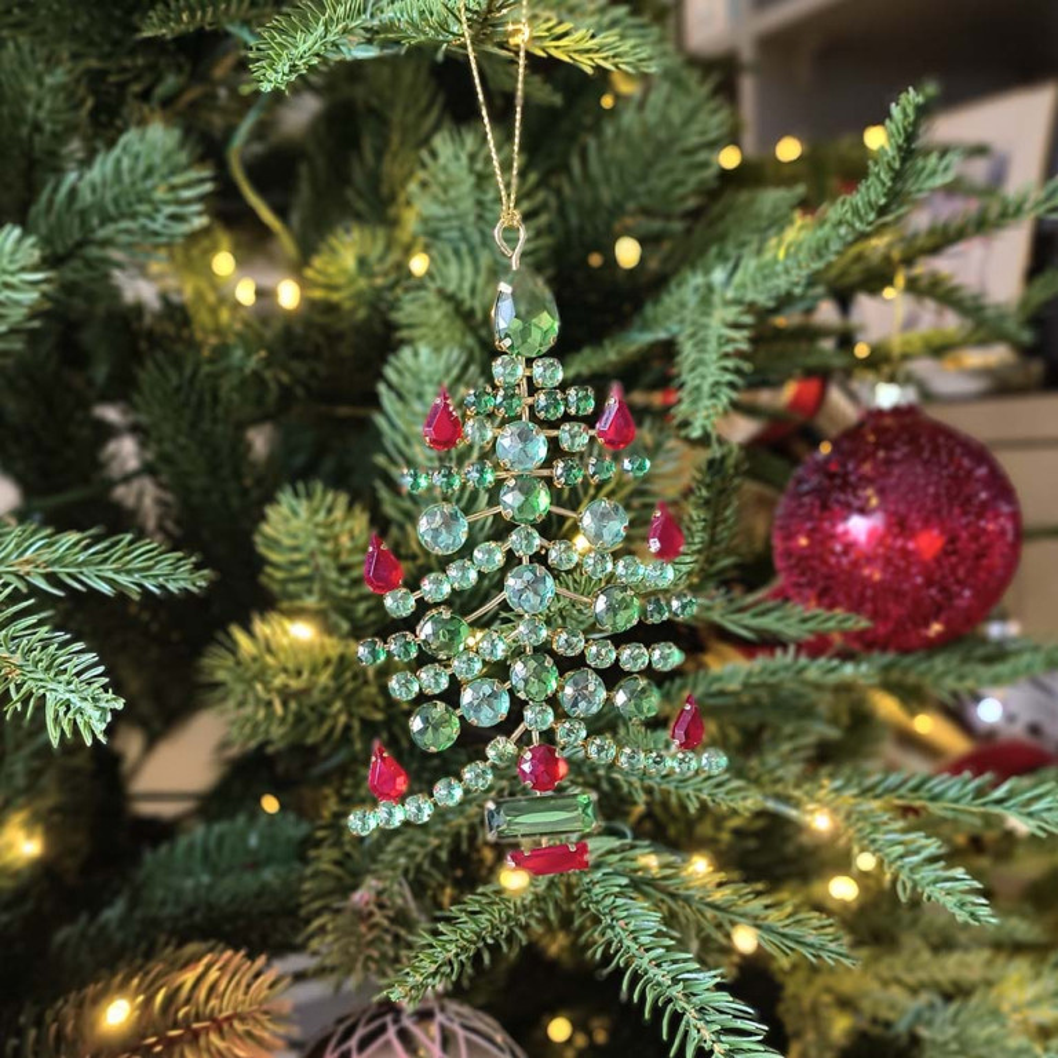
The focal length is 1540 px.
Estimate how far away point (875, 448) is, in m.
0.424
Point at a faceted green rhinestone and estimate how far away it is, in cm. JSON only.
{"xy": [524, 316], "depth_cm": 32.4}
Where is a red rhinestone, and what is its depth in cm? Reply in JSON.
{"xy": [551, 858], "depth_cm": 33.1}
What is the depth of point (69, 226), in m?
0.392
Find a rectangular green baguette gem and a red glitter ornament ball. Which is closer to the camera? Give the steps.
Rectangular green baguette gem: pixel (540, 816), depth: about 32.9 cm
Red glitter ornament ball: pixel (898, 532), depth: about 41.2 cm
Comparison: 32.9 < 41.2
Answer: rectangular green baguette gem
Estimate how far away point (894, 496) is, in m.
0.414
